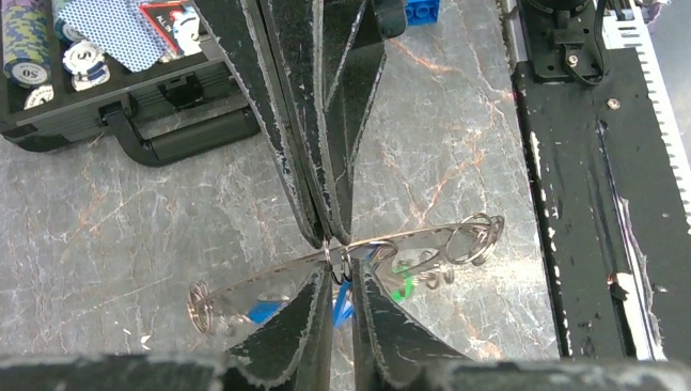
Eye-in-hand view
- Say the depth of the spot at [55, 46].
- Around 42.9 cm
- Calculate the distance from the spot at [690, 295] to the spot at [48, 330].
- Around 52.2 cm
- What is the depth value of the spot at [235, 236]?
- Around 40.3 cm
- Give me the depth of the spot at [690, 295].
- Around 35.2 cm
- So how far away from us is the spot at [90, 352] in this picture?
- Around 37.5 cm
